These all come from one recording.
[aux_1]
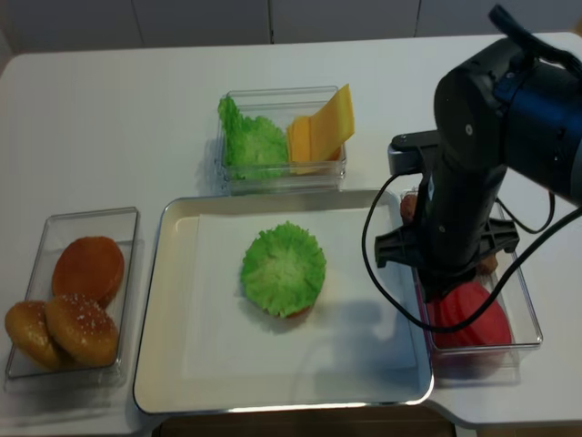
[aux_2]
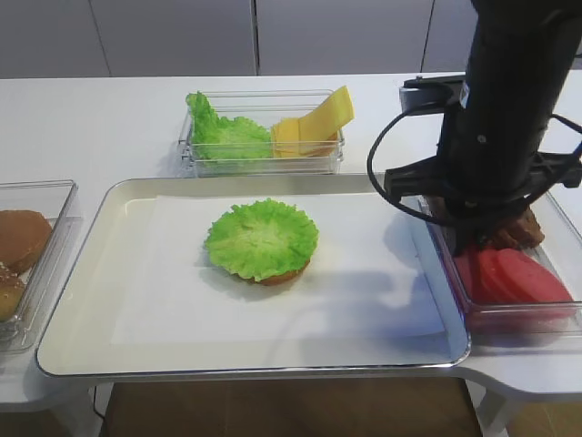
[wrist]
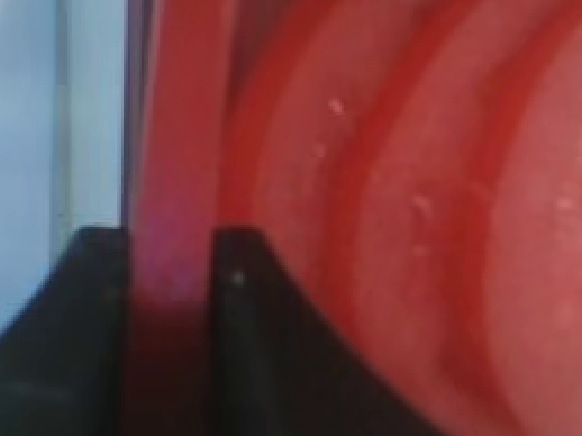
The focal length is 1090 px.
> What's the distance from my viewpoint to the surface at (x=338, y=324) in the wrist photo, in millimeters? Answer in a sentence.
The scene depth at the surface at (x=338, y=324) in the wrist photo is 144 mm.
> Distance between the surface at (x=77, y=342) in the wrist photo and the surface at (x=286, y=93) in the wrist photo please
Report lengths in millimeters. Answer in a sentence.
The vector from the surface at (x=77, y=342) in the wrist photo to the surface at (x=286, y=93) in the wrist photo has a length of 49 mm.
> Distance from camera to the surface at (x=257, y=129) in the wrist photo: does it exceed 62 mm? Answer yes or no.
Yes
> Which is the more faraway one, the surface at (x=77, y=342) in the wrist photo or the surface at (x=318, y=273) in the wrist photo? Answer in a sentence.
For the surface at (x=77, y=342) in the wrist photo versus the surface at (x=318, y=273) in the wrist photo, the deeper object is the surface at (x=318, y=273) in the wrist photo.
